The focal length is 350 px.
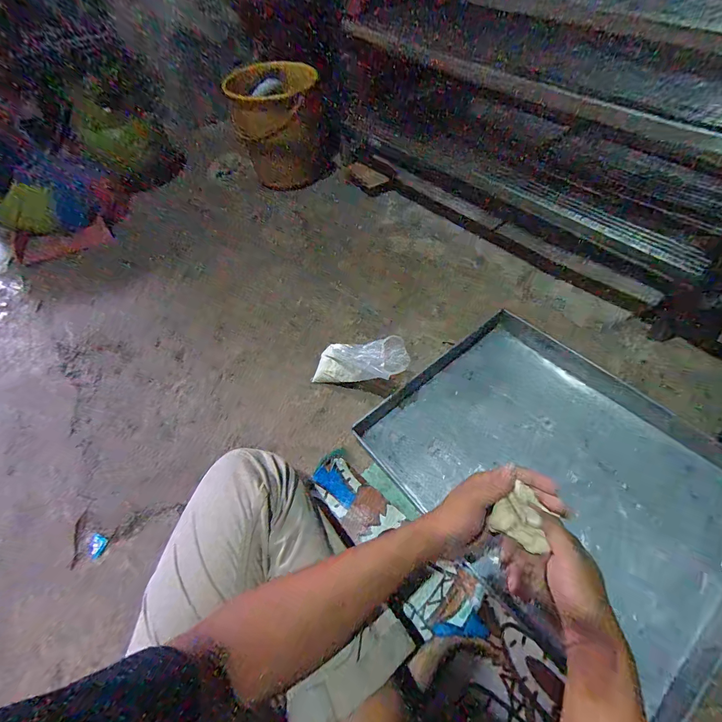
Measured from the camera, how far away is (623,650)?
30.5cm

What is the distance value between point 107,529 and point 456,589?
22.25 inches

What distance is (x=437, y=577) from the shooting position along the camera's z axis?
502 millimetres

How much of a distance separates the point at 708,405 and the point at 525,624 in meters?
0.505

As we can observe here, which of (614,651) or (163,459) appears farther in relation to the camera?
(163,459)

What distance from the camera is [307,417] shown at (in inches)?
26.45

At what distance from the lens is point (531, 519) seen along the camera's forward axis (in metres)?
0.360

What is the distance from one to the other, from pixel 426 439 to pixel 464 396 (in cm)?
12.2

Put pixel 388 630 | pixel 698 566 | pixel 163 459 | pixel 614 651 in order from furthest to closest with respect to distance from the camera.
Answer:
pixel 163 459 → pixel 698 566 → pixel 388 630 → pixel 614 651

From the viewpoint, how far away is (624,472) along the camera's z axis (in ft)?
1.839

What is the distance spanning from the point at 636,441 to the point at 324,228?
716 mm

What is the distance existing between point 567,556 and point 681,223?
0.647 metres

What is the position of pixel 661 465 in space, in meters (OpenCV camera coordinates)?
(0.479, 0.167, 0.555)

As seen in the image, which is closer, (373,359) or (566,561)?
(566,561)

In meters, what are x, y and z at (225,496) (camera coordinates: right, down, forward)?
(-0.170, 0.170, 0.437)

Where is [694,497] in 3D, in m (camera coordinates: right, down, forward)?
(0.504, 0.206, 0.526)

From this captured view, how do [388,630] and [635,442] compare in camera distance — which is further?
[635,442]

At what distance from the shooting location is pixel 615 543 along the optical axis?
20.12 inches

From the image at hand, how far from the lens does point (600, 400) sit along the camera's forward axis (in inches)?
25.06

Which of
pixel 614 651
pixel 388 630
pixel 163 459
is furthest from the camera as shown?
pixel 163 459

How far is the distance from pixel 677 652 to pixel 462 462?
32.9 cm

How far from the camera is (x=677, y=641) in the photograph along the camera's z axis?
43.6cm

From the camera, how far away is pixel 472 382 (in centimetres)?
69.3
